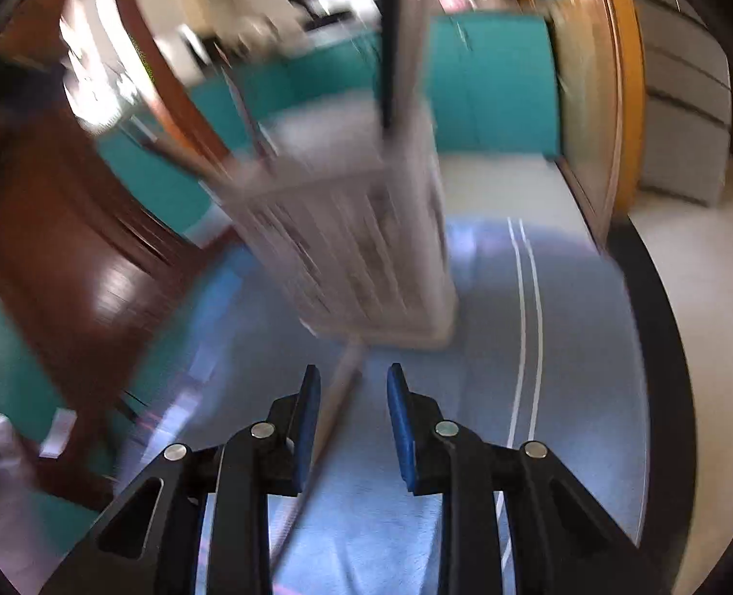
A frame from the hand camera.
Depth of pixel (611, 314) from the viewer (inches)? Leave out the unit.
6.7
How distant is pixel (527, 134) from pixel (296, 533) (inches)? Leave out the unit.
58.3
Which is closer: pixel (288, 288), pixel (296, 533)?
pixel (296, 533)
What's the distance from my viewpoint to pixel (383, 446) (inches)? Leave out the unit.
6.9
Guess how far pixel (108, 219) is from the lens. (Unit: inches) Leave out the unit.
6.9
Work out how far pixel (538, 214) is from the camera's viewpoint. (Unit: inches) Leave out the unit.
36.5
